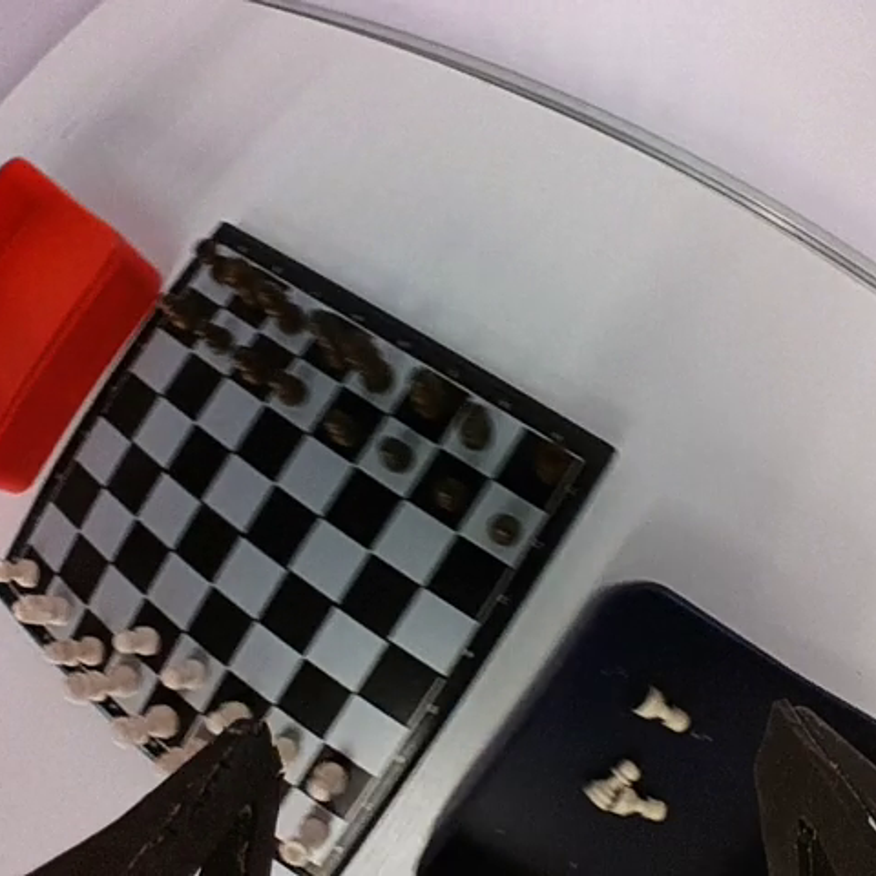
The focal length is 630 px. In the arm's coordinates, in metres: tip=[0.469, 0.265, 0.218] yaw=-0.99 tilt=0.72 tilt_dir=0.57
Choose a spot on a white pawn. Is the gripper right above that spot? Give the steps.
White pawn: pixel (654, 710)
Going straight down, the gripper lands at: (518, 654)
Error right in the image ≈ 0.066 m
Error up in the image ≈ -0.031 m
Image right, in the arm's axes = (cos(yaw), sin(yaw)) = (cos(-0.99), sin(-0.99)) = (0.549, -0.836)
Image up, in the arm's axes = (-sin(yaw), cos(yaw)) = (0.836, 0.549)
Move = error right × image right + error up × image up = 0.066 × (0.549, -0.836) + (-0.031) × (0.836, 0.549) = (0.010, -0.072) m
New position = tip + move = (0.469, 0.265) + (0.010, -0.072) = (0.479, 0.193) m
Distance to move = √(0.010² + (-0.072)²) = 0.073 m
Lined up (within 0.02 m)? 0.073 ≥ 0.02, so no
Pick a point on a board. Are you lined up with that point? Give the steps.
Board: pixel (342, 603)
Going straight down, the gripper lands at: (518, 654)
Error right in the image ≈ -0.088 m
Error up in the image ≈ 0.026 m
Image right, in the arm's axes = (cos(yaw), sin(yaw)) = (cos(-0.99), sin(-0.99)) = (0.549, -0.836)
Image up, in the arm's axes = (-sin(yaw), cos(yaw)) = (0.836, 0.549)
Move = error right × image right + error up × image up = -0.088 × (0.549, -0.836) + 0.026 × (0.836, 0.549) = (-0.027, 0.088) m
New position = tip + move = (0.469, 0.265) + (-0.027, 0.088) = (0.442, 0.353) m
Distance to move = √((-0.027)² + 0.088²) = 0.092 m
Lined up (within 0.02 m)? 0.092 ≥ 0.02, so no
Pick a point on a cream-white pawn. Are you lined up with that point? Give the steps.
Cream-white pawn: pixel (139, 639)
Going straight down, the gripper lands at: (518, 654)
Error right in the image ≈ -0.204 m
Error up in the image ≈ 0.000 m
Image right, in the arm's axes = (cos(yaw), sin(yaw)) = (cos(-0.99), sin(-0.99)) = (0.549, -0.836)
Image up, in the arm's axes = (-sin(yaw), cos(yaw)) = (0.836, 0.549)
Move = error right × image right + error up × image up = -0.204 × (0.549, -0.836) + 0.000 × (0.836, 0.549) = (-0.112, 0.171) m
New position = tip + move = (0.469, 0.265) + (-0.112, 0.171) = (0.357, 0.436) m
Distance to move = √((-0.112)² + 0.171²) = 0.204 m
Lined up (within 0.02 m)? 0.204 ≥ 0.02, so no
